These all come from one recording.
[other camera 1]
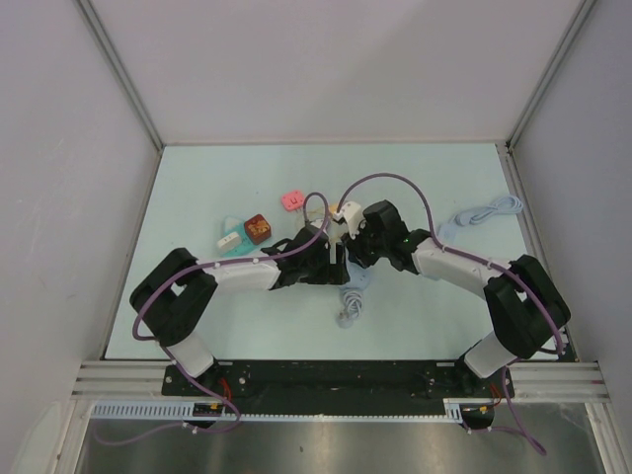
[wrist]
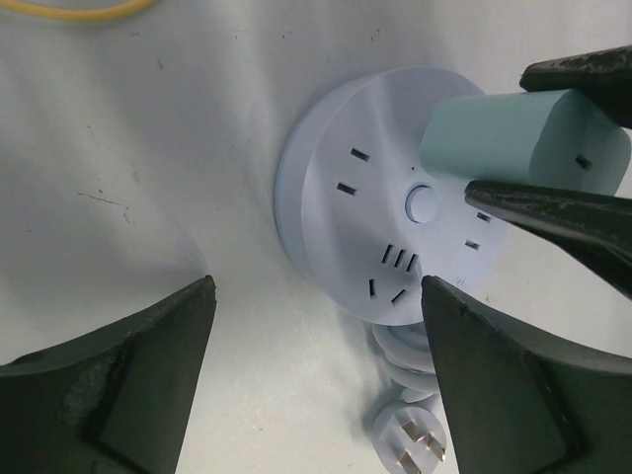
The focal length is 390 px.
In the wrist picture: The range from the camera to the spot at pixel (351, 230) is 6 in.
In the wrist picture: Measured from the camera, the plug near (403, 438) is 8 in away.
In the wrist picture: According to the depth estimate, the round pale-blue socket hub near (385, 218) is 6 in from the camera.
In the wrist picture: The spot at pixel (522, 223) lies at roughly 4 in from the camera.
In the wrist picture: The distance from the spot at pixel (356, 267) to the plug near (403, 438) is 4 in.
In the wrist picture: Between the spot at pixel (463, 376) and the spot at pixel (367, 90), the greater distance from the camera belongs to the spot at pixel (367, 90).
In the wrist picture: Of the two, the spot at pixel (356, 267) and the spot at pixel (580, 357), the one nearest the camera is the spot at pixel (580, 357).
